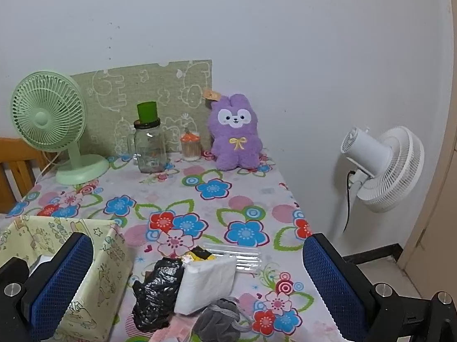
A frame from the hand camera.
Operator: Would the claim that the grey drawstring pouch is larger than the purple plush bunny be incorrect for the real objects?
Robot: Yes.
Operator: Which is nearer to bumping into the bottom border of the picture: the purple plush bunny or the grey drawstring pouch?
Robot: The grey drawstring pouch.
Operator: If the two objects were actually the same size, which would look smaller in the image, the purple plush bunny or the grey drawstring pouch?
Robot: The purple plush bunny.
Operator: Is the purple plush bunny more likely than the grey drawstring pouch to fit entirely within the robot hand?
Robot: No.
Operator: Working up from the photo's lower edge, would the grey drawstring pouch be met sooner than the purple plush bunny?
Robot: Yes.
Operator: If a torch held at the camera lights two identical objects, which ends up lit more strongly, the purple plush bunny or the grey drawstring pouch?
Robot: The grey drawstring pouch.
